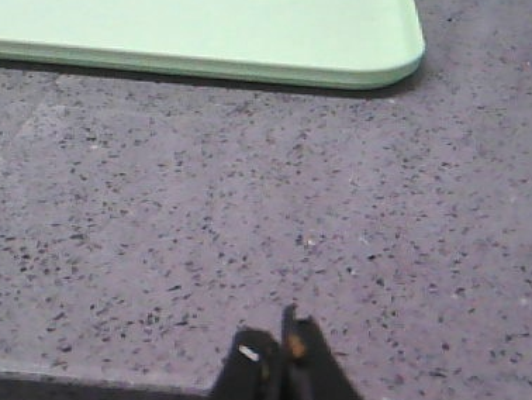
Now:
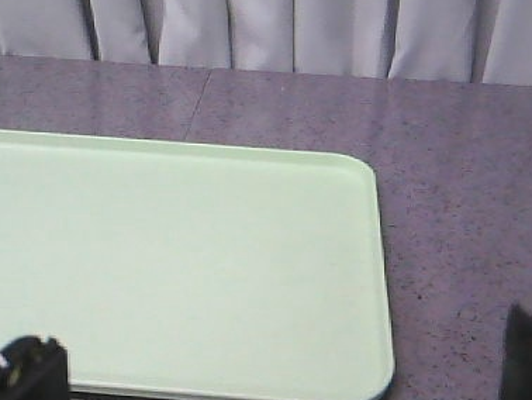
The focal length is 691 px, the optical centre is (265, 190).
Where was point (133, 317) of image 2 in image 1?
[118, 14]
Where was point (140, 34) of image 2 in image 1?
out of view
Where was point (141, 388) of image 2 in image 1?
[126, 55]
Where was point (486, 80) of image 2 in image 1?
out of view
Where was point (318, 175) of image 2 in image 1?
out of view
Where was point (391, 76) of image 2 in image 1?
out of view
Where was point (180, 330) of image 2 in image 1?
[174, 25]
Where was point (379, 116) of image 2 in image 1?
out of view
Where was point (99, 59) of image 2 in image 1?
out of view
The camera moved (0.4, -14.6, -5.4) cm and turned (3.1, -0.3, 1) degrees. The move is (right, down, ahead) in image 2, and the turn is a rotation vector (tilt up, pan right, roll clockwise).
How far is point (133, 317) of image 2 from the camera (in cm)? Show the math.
Same point in image 1: (118, 14)
Lens distortion: small
Without the rotation = (118, 14) rotated by (-3.1, 0.3, -1) degrees = (121, 56)
Parallax in y = 56 - 317 = -261 px
Pixels from centre = 56 - 190 = -134 px
Depth = (focal length × move down - pixels from centre × move ahead) / parallax = (691 × (-14.6) - (-134) × (-5.4)) / (-261) = (-10088.6 - 723.6) / (-261) = -10812.2 / (-261) = 41.4 cm
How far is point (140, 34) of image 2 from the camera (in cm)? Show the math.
Same point in image 1: out of view, so can't triangulate
Estimated depth ≈ 76.4 cm
